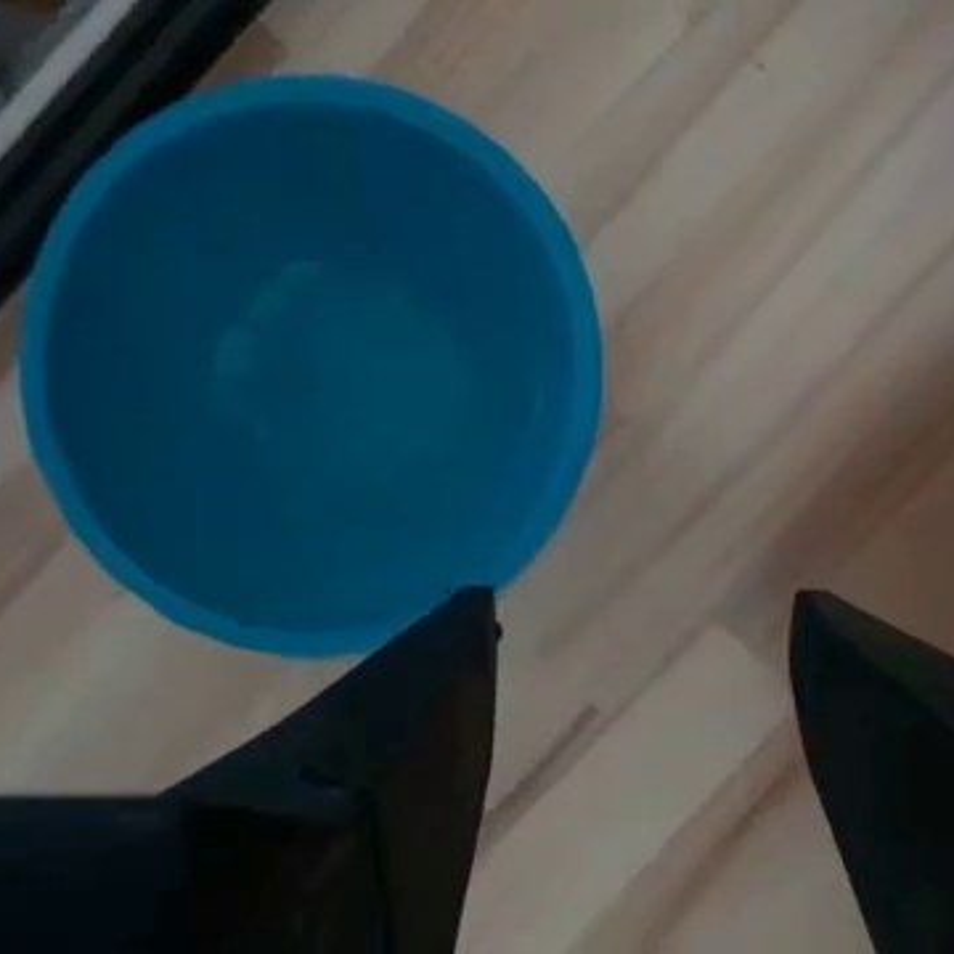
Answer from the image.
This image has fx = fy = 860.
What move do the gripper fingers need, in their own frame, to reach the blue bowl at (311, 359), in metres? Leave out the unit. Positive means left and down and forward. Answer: 0.097, 0.000, 0.172
